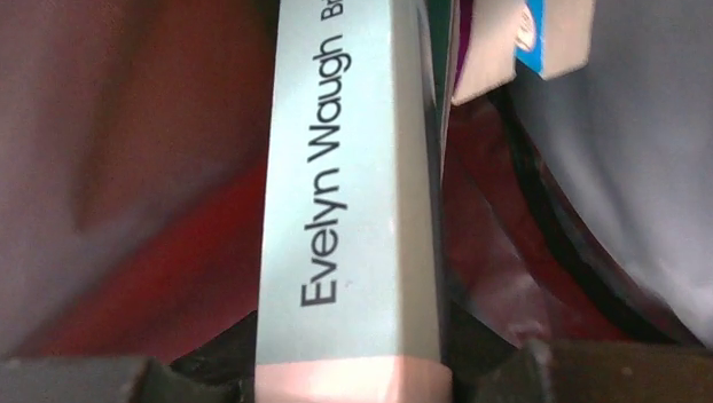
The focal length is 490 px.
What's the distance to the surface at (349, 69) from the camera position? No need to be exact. ~0.07 m
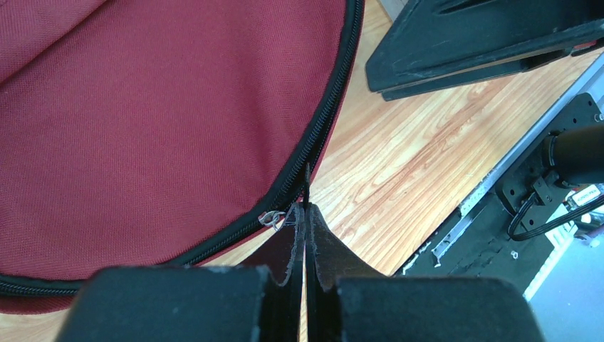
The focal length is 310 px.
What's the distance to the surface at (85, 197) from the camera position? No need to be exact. ~0.18 m
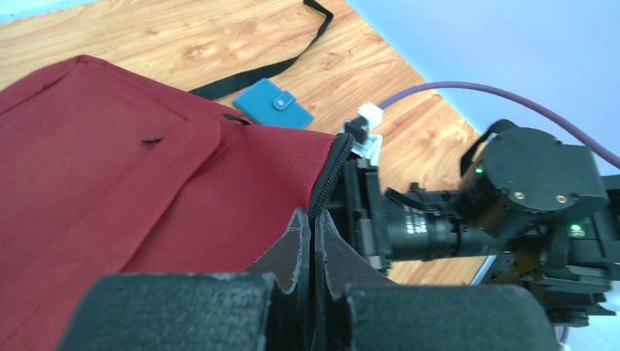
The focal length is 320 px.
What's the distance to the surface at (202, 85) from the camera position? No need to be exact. ~0.48 m
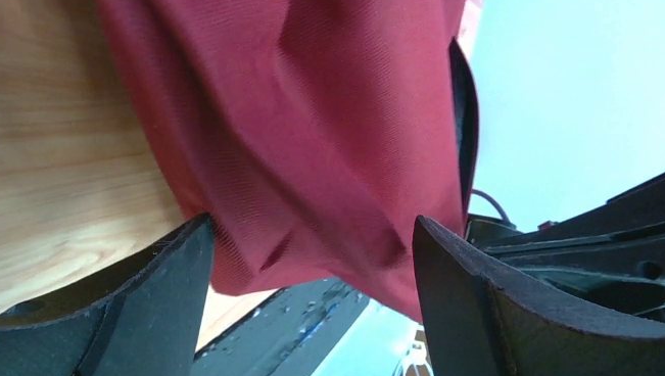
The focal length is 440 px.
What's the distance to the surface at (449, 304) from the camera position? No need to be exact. ~0.11 m
